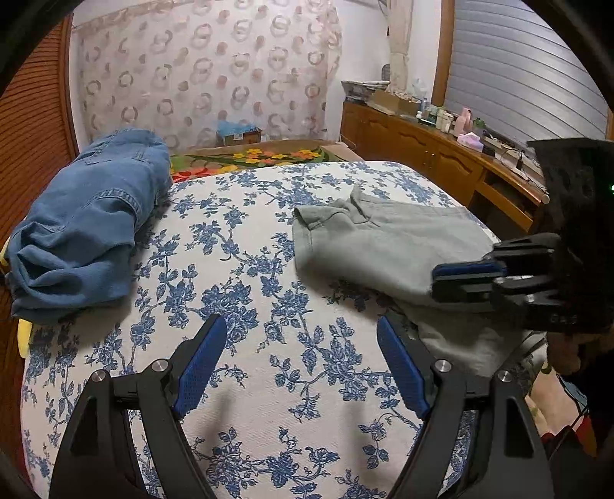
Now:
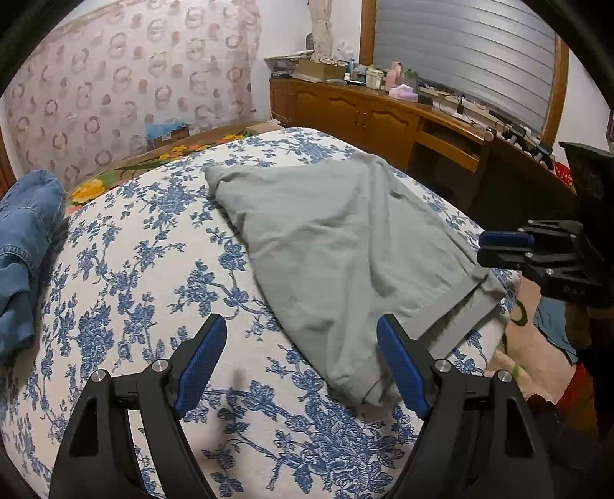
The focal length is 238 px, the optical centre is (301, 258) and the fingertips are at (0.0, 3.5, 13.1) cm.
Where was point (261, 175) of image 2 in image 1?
[381, 203]
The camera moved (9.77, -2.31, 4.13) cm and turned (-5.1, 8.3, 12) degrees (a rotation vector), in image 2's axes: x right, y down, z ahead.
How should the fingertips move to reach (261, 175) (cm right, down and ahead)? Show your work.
Same point in image 1: (381, 203)
Lens distortion: too large to triangulate
Estimated depth ~ 24.3 cm
Right of the camera ~ -4.2 cm
Down from the camera ~ -8.9 cm
Offset = (right, down, depth) - fingertips = (-4.2, -8.9, 24.3) - (0.0, 3.5, 13.1) = (-4.2, -12.4, 11.2) cm
Is that point where the fingertips would close? no
